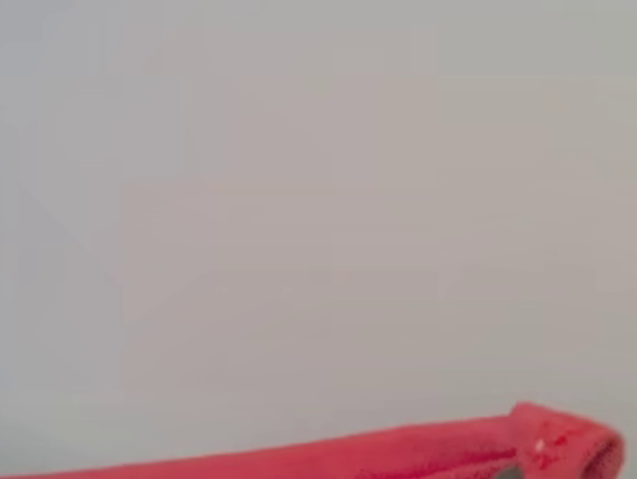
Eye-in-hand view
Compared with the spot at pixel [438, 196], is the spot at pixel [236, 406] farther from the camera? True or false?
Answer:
true
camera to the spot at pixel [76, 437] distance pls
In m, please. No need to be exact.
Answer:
approx. 0.53 metres
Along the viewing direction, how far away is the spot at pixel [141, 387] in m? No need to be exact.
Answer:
approx. 0.50 metres
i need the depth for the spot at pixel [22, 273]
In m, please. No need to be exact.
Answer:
approx. 0.48 metres
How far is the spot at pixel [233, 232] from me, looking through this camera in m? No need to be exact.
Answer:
approx. 0.43 metres
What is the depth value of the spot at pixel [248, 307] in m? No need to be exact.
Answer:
approx. 0.45 metres
